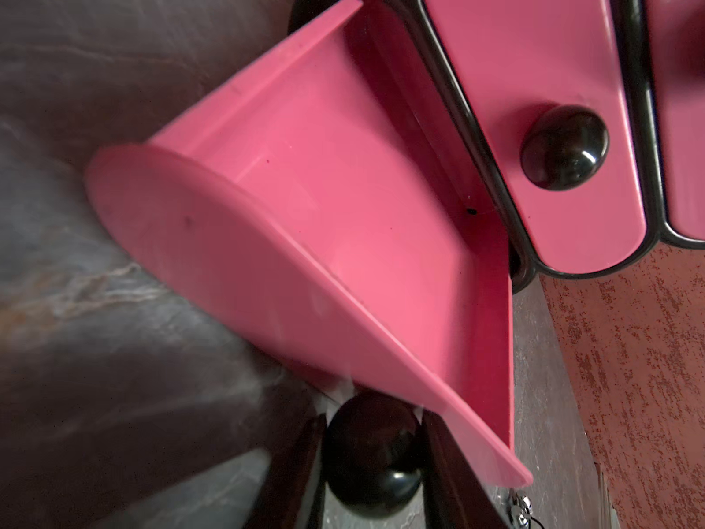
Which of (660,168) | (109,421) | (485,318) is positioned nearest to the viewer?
(109,421)

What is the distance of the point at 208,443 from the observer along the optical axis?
8.0 cm

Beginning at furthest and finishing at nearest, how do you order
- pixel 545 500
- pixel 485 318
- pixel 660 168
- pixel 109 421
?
pixel 545 500 → pixel 485 318 → pixel 660 168 → pixel 109 421

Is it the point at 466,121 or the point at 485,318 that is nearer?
the point at 466,121

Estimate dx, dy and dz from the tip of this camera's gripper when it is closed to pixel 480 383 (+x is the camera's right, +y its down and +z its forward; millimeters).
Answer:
(64, 12, 64)

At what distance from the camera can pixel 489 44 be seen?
0.108m

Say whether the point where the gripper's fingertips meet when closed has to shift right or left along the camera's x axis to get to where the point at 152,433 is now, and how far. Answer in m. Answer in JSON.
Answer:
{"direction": "left", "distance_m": 0.054}

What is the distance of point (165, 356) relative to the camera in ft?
0.258

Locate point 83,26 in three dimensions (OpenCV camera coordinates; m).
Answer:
(-0.072, -0.060, 0.085)

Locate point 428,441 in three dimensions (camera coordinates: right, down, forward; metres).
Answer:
(0.021, 0.045, 0.080)

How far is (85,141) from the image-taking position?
78 mm

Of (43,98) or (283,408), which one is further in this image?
(283,408)

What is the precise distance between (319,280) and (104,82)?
8.1 cm

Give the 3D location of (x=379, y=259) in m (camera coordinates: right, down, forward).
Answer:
(0.013, -0.002, 0.140)

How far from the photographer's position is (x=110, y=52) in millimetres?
88

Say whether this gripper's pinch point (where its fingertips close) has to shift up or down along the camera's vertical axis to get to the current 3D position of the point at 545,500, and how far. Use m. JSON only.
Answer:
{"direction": "down", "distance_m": 0.161}

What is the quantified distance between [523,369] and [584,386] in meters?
0.425

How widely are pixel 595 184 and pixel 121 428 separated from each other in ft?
0.620

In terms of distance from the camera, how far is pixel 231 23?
0.123 metres

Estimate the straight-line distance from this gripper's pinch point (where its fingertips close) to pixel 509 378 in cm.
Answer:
9.6

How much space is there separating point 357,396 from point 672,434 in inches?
30.57

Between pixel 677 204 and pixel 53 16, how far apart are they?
9.21 inches

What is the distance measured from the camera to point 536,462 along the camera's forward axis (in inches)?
11.01

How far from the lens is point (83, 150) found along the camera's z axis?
78 millimetres

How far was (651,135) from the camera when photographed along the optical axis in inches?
4.42

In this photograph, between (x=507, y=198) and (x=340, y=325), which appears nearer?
(x=340, y=325)

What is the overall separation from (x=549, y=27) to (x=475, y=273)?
0.447ft
